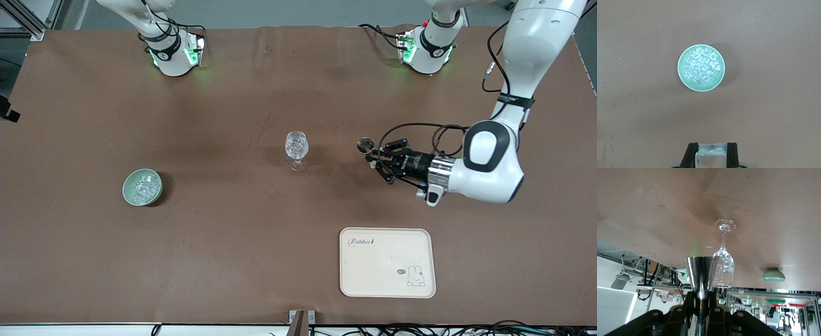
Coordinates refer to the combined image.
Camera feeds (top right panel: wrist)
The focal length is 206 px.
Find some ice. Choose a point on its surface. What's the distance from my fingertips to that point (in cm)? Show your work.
Where the fingertips would meet: pixel (712, 153), depth ≈ 16.4 cm
Ice: pixel (701, 64), depth ≈ 59.9 cm
Ahead = object depth − fingertip depth = 59.9 − 16.4 = 43.5 cm
Right of the fingertips ≈ -6.1 cm
Down from the fingertips ≈ -10.2 cm
Total distance = √(ahead² + right² + down²) = √(43.5² + (-6.1)² + (-10.2)²) = 45.1 cm
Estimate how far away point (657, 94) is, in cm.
64.5
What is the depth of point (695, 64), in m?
0.599
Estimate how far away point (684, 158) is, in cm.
13.4
